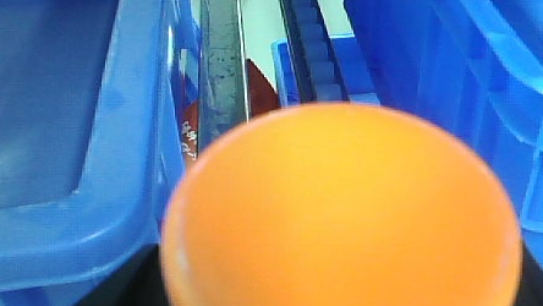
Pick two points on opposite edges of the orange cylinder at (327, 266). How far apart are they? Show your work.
Physical span ~ 4.5 cm
Opposite edges: (163, 266), (519, 266)
Span in the image = 519 - 163 = 356 px
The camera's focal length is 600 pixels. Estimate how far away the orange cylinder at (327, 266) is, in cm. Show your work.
Distance from the camera = focal length * physical span / span in the image = 600 * 4.5 / 356 = 7.6 cm
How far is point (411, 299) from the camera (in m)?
0.073
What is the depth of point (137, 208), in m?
0.160
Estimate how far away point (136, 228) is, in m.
0.160
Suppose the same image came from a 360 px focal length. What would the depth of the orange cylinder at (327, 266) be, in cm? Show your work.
Distance from the camera = focal length * physical span / span in the image = 360 * 4.5 / 356 = 4.6 cm
